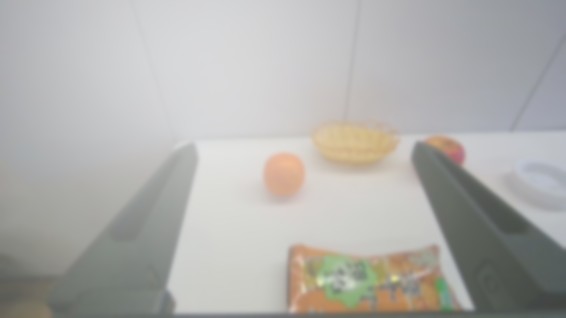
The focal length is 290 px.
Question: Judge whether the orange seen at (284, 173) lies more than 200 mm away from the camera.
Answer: Yes

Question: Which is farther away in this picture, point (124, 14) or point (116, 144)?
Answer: point (116, 144)

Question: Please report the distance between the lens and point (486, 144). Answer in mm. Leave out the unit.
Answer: 652

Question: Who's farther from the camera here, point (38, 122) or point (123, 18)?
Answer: point (38, 122)

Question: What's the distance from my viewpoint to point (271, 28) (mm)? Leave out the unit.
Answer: 531

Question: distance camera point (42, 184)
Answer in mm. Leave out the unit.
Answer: 758

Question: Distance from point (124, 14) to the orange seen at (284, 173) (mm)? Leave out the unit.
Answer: 405

